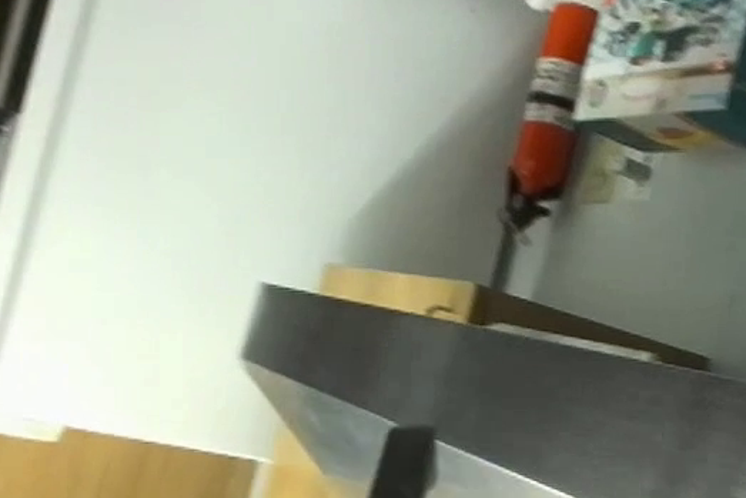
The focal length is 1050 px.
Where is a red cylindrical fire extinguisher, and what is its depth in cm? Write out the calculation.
Pixel: (549, 134)
Endpoints: (525, 227), (580, 3)
Span in pixels = √((580 − 525)² + (227 − 3)²) = 231 px
True span ≈ 36.2 cm
Distance = focal length × true span / span in pixels = 1050 × 36.2 / 231 = 164.5 cm
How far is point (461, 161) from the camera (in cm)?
177.4
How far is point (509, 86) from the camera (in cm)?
180.3
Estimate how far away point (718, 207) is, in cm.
141.4
